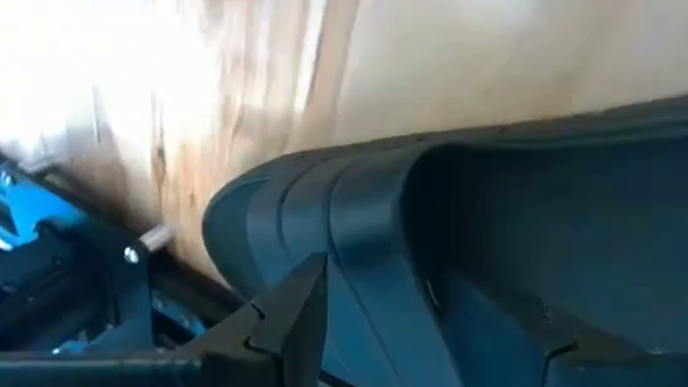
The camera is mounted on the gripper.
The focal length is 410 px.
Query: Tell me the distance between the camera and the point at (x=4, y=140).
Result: Along the camera's viewing axis, the point at (x=4, y=140) is 26.8 cm out.
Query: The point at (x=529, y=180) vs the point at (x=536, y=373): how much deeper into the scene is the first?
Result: Measured from the camera, the point at (x=529, y=180) sits behind the point at (x=536, y=373) by 6.9 cm.
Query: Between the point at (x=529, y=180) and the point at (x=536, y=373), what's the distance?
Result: The distance separating the point at (x=529, y=180) and the point at (x=536, y=373) is roughly 8.2 cm.
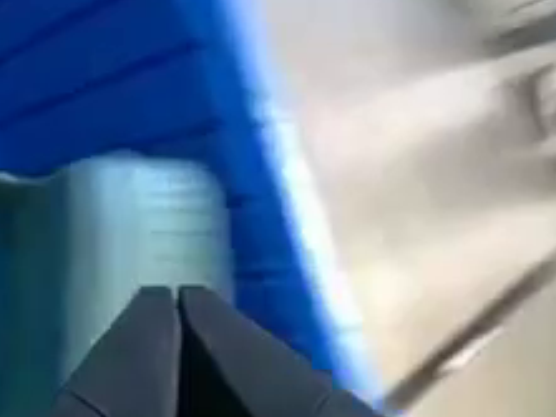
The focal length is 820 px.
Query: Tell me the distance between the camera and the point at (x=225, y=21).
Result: Along the camera's viewing axis, the point at (x=225, y=21) is 31.2 cm out.
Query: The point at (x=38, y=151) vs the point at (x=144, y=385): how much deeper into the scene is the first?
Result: Measured from the camera, the point at (x=38, y=151) sits behind the point at (x=144, y=385) by 33.6 cm.
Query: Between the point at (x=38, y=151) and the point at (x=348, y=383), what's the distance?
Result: The distance separating the point at (x=38, y=151) and the point at (x=348, y=383) is roughly 19.3 cm.
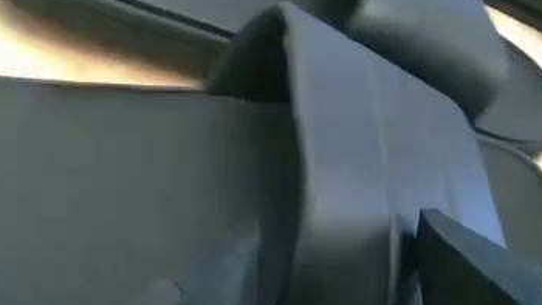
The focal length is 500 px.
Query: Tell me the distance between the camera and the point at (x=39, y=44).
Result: Along the camera's viewing axis, the point at (x=39, y=44) is 18.2 cm out.
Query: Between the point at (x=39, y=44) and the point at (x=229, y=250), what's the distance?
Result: The distance separating the point at (x=39, y=44) and the point at (x=229, y=250) is roughly 13.5 cm.
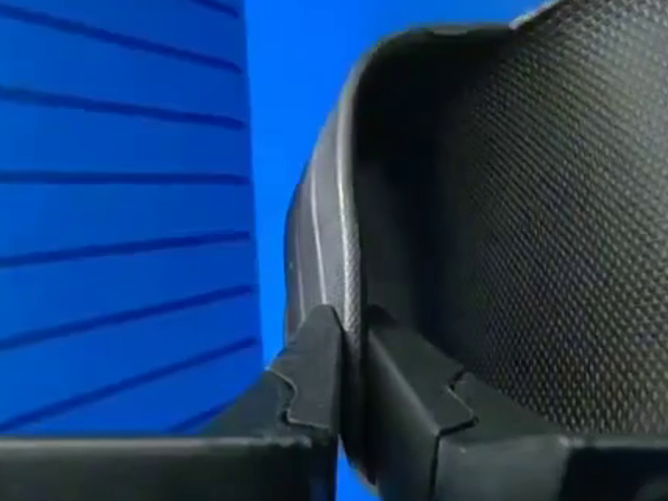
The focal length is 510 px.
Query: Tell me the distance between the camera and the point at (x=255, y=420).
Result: Along the camera's viewing axis, the point at (x=255, y=420) is 5.9 cm out.
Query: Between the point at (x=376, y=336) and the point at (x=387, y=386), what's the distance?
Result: The distance separating the point at (x=376, y=336) and the point at (x=387, y=386) is roughly 1.2 cm.
